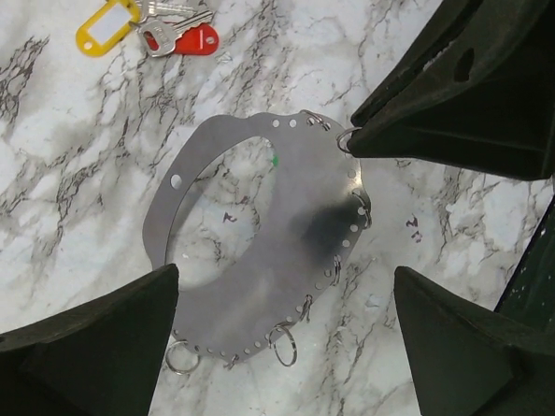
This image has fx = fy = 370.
What forward advance puts the fingertips level with the yellow tag in centimeters?

18.2 cm

In image terms, is the red-tagged key left of the end effector?

yes

From where this photo was taken, how far away is the red-tagged key in centimeters?

25.7 cm

Give me the side offset to the yellow tag, measured from the fingertips. Answer in centimeters.

left 12.6 cm

